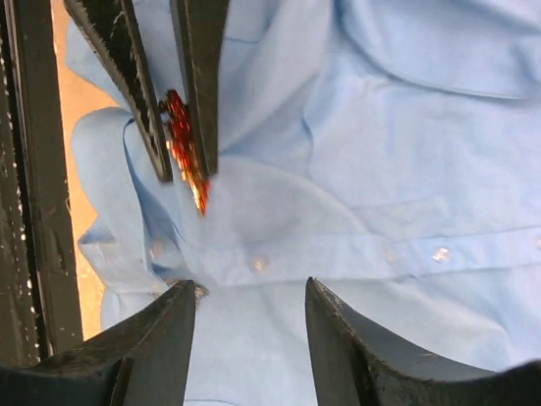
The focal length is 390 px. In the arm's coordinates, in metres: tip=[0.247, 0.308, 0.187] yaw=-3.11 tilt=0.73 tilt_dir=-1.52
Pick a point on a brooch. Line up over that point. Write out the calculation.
Brooch: pixel (182, 133)
Spot straight below the gripper: (255, 232)
Offset right in the picture ≈ -0.023 m
Offset up in the picture ≈ 0.057 m
Picture right, in the arm's axes = (cos(yaw), sin(yaw)) = (cos(-3.11), sin(-3.11)) = (-1.000, -0.032)
Picture up, in the arm's axes = (-sin(yaw), cos(yaw)) = (0.032, -1.000)
Move = offset right × picture right + offset up × picture up = -0.023 × (-1.000, -0.032) + 0.057 × (0.032, -1.000) = (0.025, -0.056) m
New position = tip + move = (0.247, 0.308) + (0.025, -0.056) = (0.272, 0.252) m
Length of the move = √(0.025² + (-0.056)²) = 0.061 m
Already lined up (within 0.02 m)? 0.061 ≥ 0.02, so no
